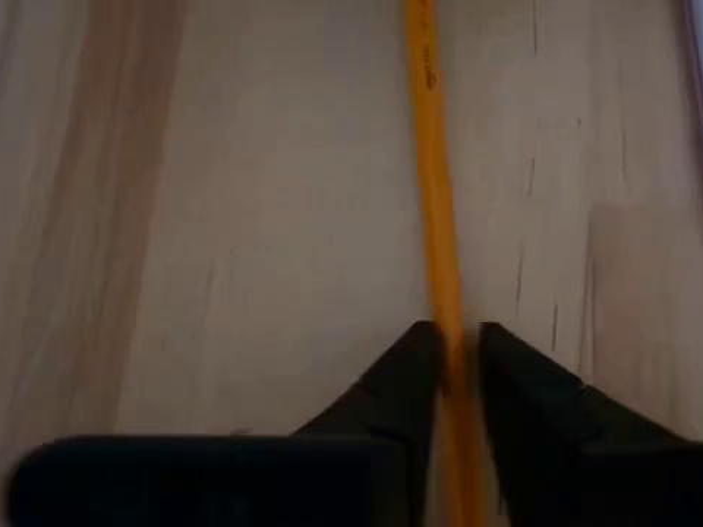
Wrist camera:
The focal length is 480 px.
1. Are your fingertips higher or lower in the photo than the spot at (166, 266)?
Lower
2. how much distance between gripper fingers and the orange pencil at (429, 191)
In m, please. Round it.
About 0.04m
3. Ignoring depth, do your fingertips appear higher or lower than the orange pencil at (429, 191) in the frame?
Lower
